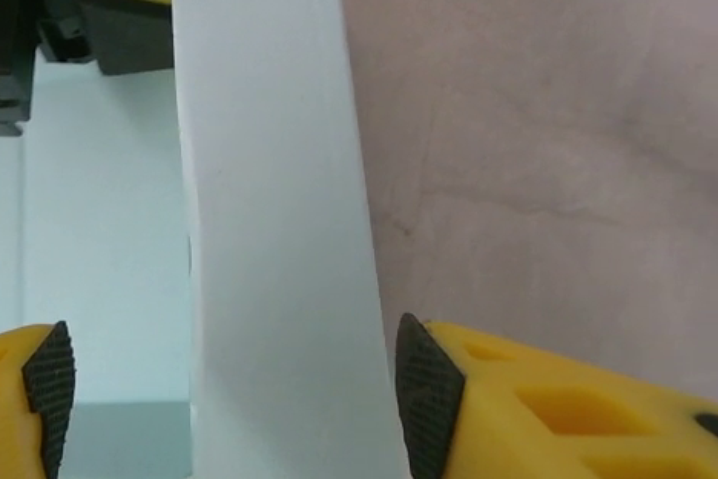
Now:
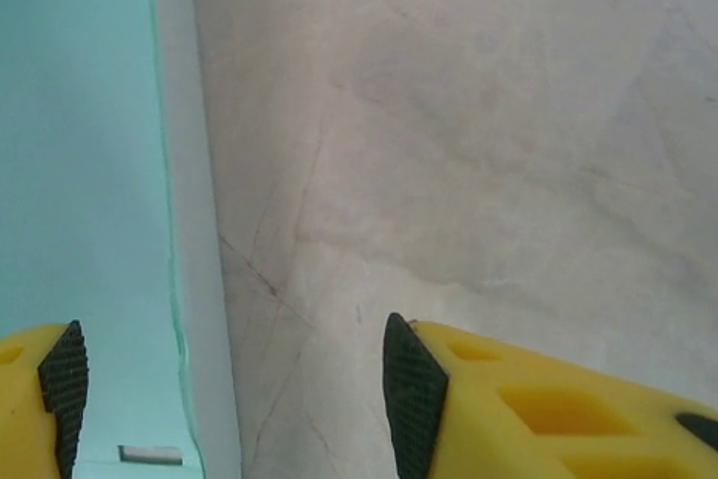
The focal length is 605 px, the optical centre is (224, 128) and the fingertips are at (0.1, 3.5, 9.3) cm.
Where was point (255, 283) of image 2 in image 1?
[393, 229]
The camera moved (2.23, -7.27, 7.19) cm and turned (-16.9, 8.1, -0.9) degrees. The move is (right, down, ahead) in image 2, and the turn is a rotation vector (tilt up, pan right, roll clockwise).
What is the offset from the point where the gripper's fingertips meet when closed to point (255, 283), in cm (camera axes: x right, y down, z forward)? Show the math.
Same point in image 1: (393, 229)
Lens distortion: small
Without the rotation = (393, 229) rotated by (16.9, -8.1, 0.9) degrees = (302, 50)
Shift in y = 50 − 283 = -233 px
Pixels from centre = 50 − 128 = -78 px
Depth = (focal length × move down − pixels from centre × move ahead) / shift = (605 × (-7.27) − (-78) × 7.19) / (-233) = (-4398.35 − (-560.82)) / (-233) = -3837.53 / (-233) = 16.5 cm
Right of the camera = (x − centre x) × depth / focal length = (255 − 224) × 16.5 / 605 = 0.8 cm
Down from the camera = (y − centre y) × depth / focal length = (283 − 128) × 16.5 / 605 = 4.2 cm
From the fingertips = (right, down, depth) − fingertips = (0.8, 4.2, 16.5) − (0.1, 3.5, 9.3) = (0.7, 0.7, 7.2) cm
If I closed now, would that point be between the fingertips? no
